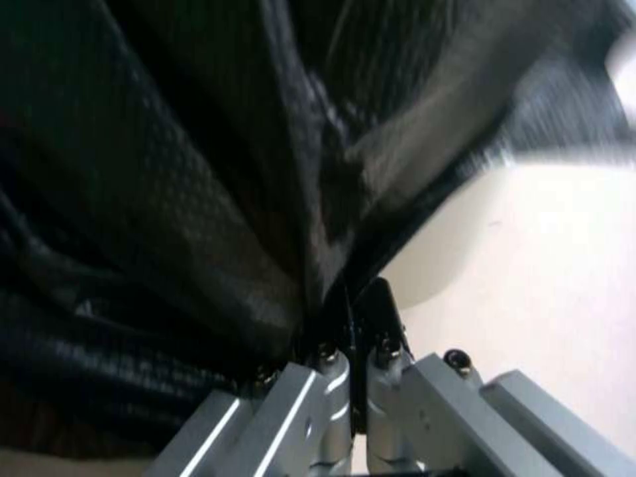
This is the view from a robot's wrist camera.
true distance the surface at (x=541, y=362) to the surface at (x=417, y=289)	14.5 centimeters.
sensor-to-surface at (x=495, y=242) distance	36.6 centimeters.
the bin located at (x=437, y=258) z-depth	38.5 centimeters.
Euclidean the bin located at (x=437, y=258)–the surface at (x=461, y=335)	7.3 centimeters.
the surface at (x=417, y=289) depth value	39.3 centimeters.
